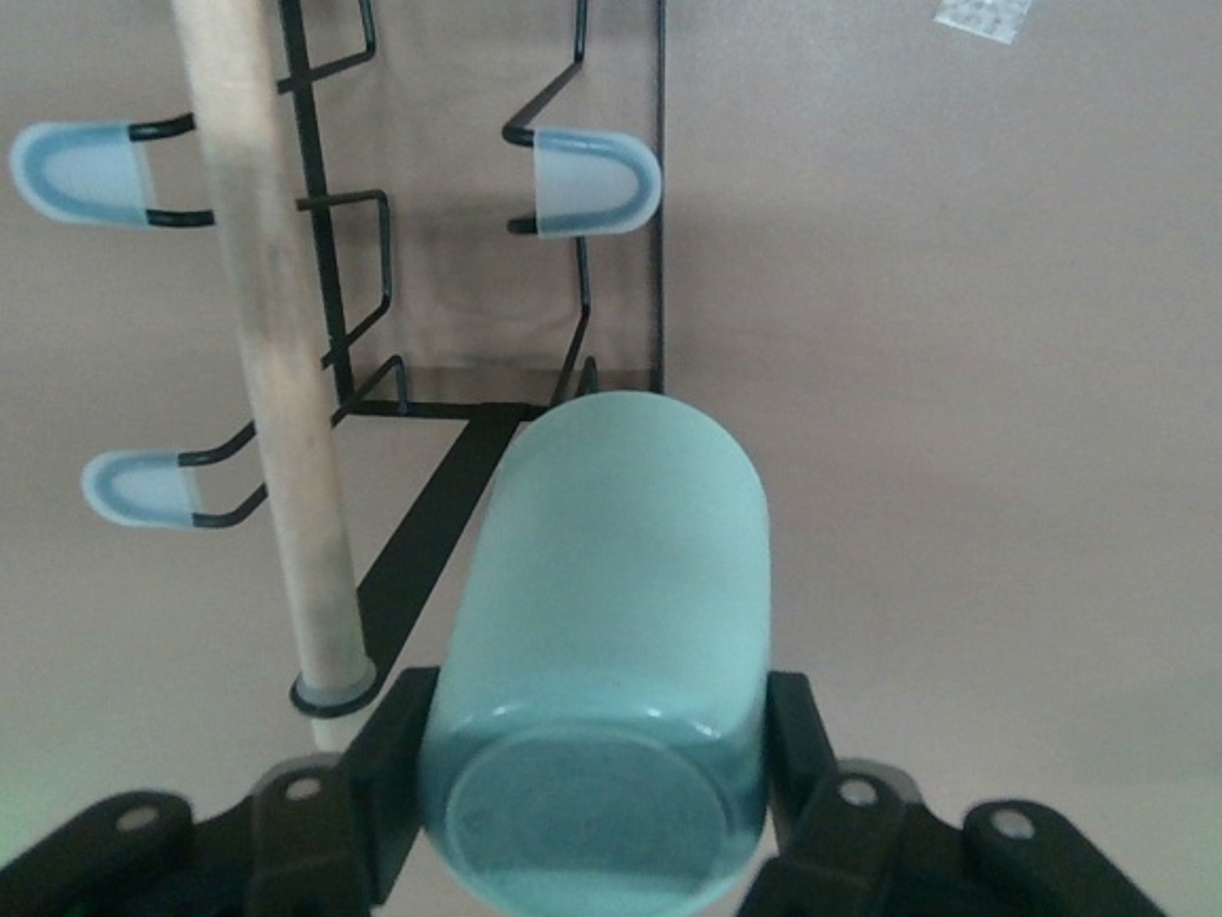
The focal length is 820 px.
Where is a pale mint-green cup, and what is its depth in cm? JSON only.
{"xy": [606, 632], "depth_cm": 12.7}
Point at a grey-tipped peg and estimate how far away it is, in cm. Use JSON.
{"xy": [589, 181], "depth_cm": 16.2}
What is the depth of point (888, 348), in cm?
32.5
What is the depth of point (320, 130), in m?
0.300
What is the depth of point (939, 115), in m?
0.290
